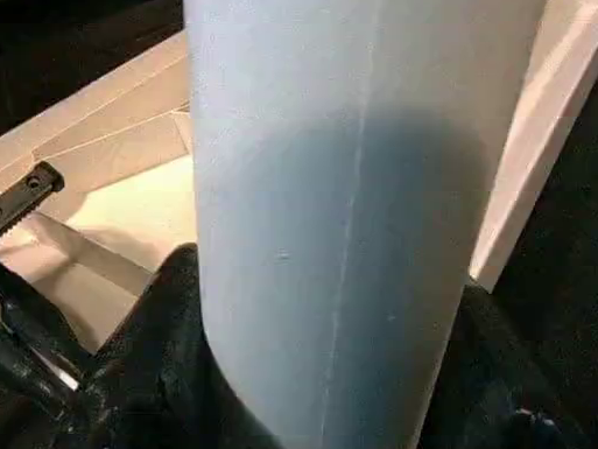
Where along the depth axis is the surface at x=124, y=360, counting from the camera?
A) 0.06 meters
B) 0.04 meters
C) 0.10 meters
A)
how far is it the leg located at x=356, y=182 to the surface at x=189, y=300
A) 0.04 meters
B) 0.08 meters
A)
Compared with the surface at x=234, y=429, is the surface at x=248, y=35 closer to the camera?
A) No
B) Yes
B)
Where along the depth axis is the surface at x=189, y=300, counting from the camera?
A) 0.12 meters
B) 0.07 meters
B)
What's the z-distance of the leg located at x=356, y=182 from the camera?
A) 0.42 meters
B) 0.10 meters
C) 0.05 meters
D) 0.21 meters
C)
